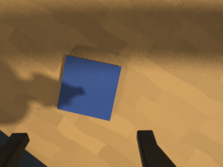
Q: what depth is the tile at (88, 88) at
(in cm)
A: Somewhere near 15.9 centimeters.
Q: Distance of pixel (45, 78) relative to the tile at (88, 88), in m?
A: Around 0.048 meters.
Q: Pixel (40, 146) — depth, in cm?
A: 17.5 centimeters or so.
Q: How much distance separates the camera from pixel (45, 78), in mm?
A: 167 millimeters.
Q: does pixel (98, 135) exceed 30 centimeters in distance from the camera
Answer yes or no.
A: No
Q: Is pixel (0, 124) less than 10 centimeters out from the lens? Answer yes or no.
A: No
